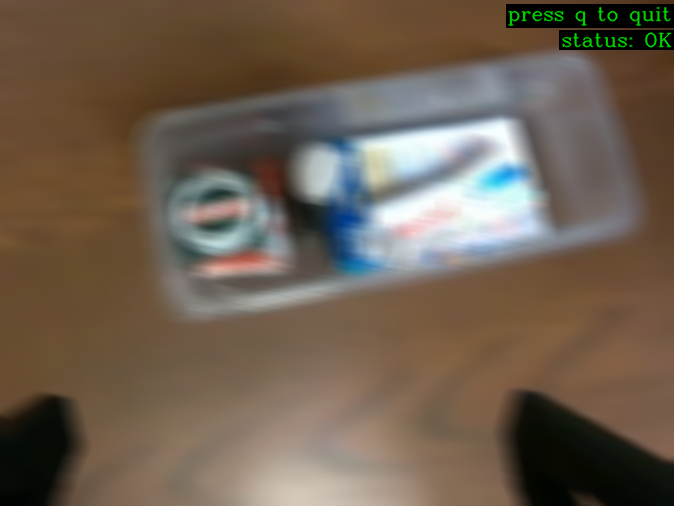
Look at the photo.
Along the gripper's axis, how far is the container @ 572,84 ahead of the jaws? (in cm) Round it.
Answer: around 29 cm
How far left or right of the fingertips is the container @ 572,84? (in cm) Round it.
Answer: right by 22 cm
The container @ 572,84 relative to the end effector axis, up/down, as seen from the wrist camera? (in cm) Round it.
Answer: up by 4 cm
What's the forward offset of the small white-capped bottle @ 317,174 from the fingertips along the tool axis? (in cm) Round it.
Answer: around 21 cm
